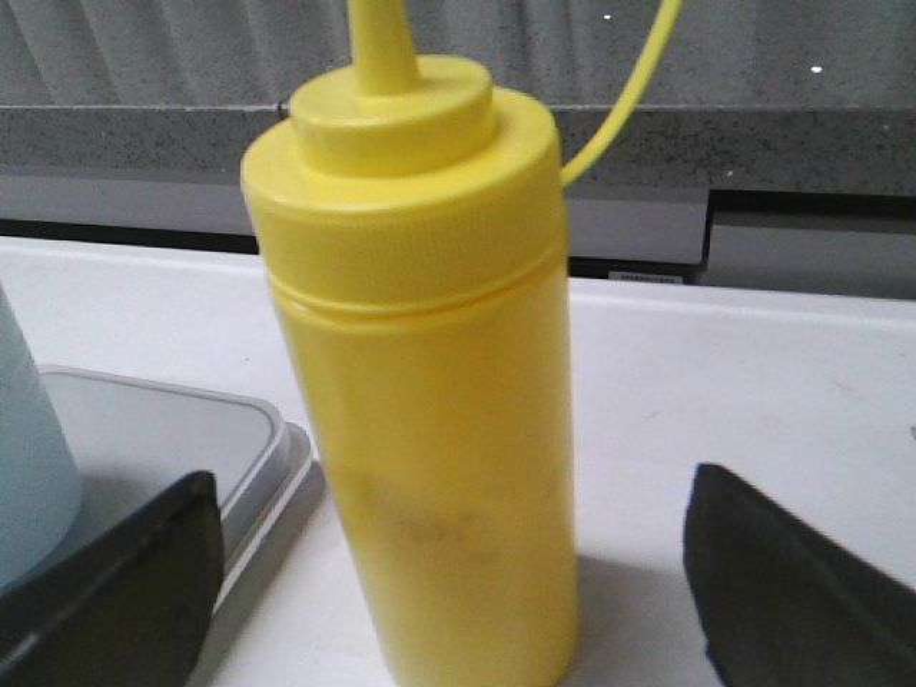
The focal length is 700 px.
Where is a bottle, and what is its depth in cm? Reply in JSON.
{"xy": [405, 196], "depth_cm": 10.9}
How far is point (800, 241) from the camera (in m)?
0.354
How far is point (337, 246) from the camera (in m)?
0.112
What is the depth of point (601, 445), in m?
0.287
